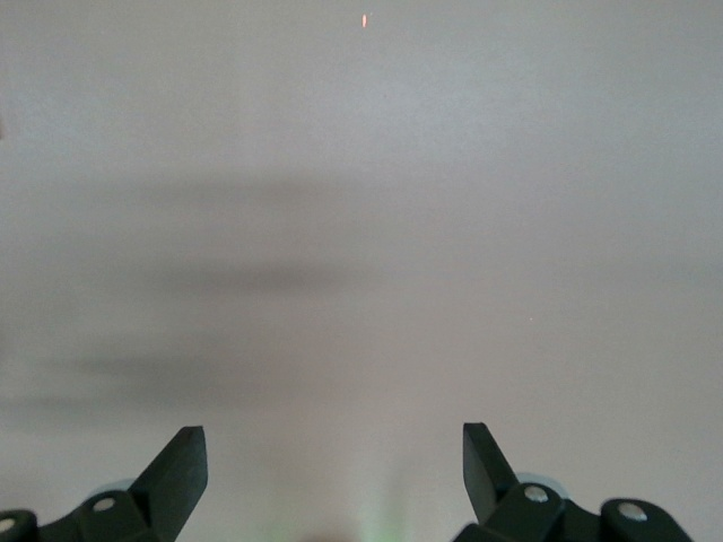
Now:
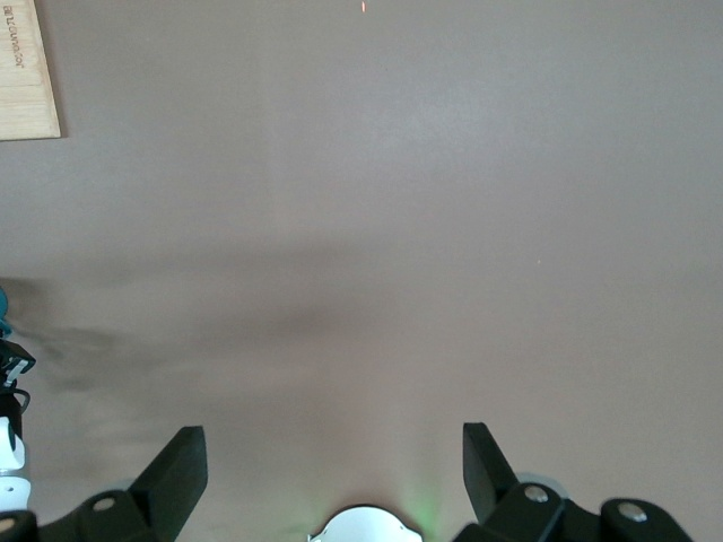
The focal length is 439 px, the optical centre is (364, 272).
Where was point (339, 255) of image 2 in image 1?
[314, 298]
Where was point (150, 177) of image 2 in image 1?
[100, 195]
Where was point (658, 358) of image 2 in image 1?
[640, 423]
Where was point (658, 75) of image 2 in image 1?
[682, 132]
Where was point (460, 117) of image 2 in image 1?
[462, 159]
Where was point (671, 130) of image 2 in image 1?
[687, 193]
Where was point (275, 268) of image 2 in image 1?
[241, 306]
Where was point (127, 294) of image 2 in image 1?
[69, 322]
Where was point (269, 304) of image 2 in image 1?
[232, 344]
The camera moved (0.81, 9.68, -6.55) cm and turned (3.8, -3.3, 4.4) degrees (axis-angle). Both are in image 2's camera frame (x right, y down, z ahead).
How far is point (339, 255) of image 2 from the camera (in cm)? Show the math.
In image 1: (314, 298)
Lens distortion: small
Without the rotation = (314, 298) rotated by (-3.8, 3.3, -4.4) degrees = (342, 330)
Parallax in y = 330 - 255 = 75 px
Pixels from centre = 330 - 272 = 58 px
Depth = (focal length * move down - pixels from centre * move ahead) / parallax = (439 * 9.68 - 58 * (-6.55)) / 75 = (4249.52 - (-379.9)) / 75 = 4629.42 / 75 = 61.7 cm
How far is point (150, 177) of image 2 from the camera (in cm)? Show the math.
In image 1: (100, 195)
Lens distortion: small
Without the rotation = (100, 195) rotated by (-3.8, 3.3, -4.4) degrees = (131, 245)
Parallax in y = 245 - 177 = 68 px
Pixels from centre = 245 - 272 = -27 px
Depth = (focal length * move down - pixels from centre * move ahead) / parallax = (439 * 9.68 - (-27) * (-6.55)) / 68 = (4249.52 - 176.85) / 68 = 4072.67 / 68 = 59.9 cm
